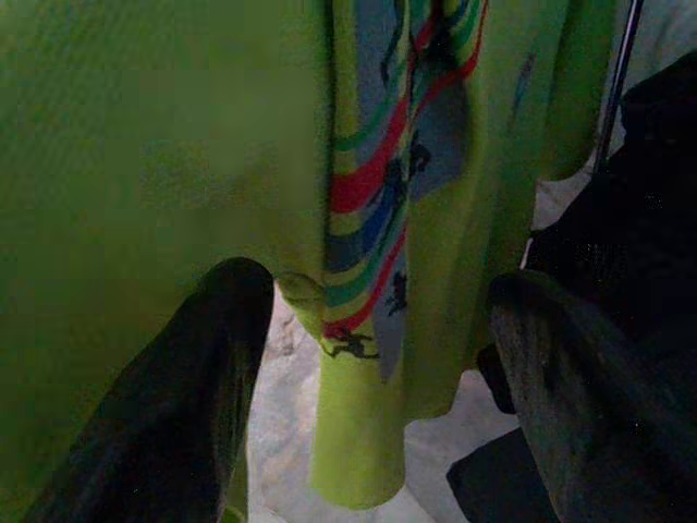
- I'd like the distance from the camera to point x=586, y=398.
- about 6.4 centimetres
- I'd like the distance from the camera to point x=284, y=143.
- about 9.2 centimetres
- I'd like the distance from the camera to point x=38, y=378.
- about 7.0 centimetres
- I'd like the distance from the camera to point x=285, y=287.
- about 12.5 centimetres
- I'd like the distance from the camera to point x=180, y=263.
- about 8.6 centimetres
